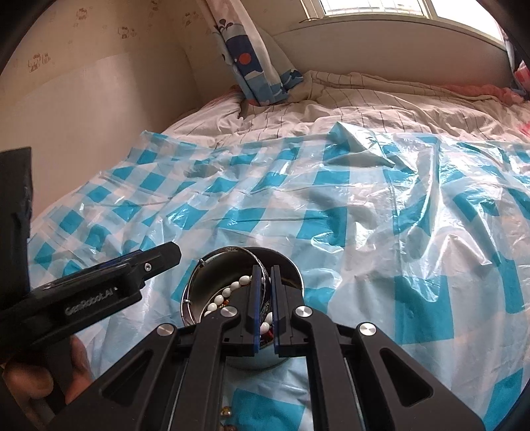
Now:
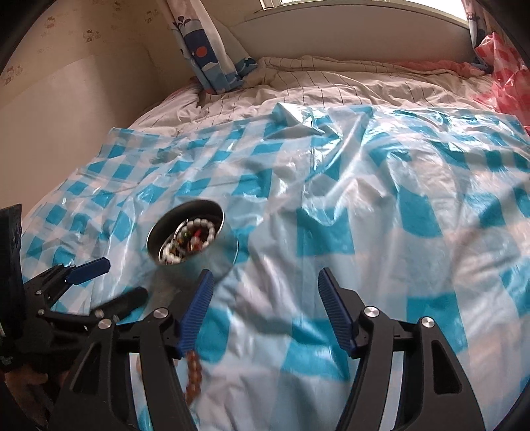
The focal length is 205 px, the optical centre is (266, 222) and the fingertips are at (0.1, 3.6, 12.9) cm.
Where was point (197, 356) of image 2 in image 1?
out of view
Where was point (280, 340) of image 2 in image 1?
out of view
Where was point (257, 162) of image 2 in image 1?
[326, 196]
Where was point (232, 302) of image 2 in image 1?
[304, 396]
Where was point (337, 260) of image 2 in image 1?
[439, 350]
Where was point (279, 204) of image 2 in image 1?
[362, 260]
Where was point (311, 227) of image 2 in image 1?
[413, 303]
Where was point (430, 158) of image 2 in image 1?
[512, 212]
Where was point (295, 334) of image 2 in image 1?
out of view
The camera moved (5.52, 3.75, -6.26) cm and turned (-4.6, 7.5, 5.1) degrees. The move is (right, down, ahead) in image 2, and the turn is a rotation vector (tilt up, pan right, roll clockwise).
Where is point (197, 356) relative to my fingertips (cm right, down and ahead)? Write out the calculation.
Same point in image 1: out of view, so can't triangulate
Depth ≈ 14.5 cm
Right of the camera ≈ -6.1 cm
Down from the camera ≈ 11.9 cm
From the fingertips = (right, down, depth) − fingertips = (-6.1, 11.9, 14.5) − (0.1, 3.6, 12.9) = (-6.2, 8.3, 1.6) cm
Would the fingertips close on that exact spot? no
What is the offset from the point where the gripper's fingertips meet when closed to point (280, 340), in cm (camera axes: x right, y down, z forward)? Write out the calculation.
Same point in image 1: out of view, so can't triangulate
Depth ≈ 14.4 cm
Right of the camera ≈ 1.1 cm
Down from the camera ≈ 9.4 cm
From the fingertips = (right, down, depth) − fingertips = (1.1, 9.4, 14.4) − (0.1, 3.6, 12.9) = (1.0, 5.8, 1.5) cm
Would the fingertips close on that exact spot? no
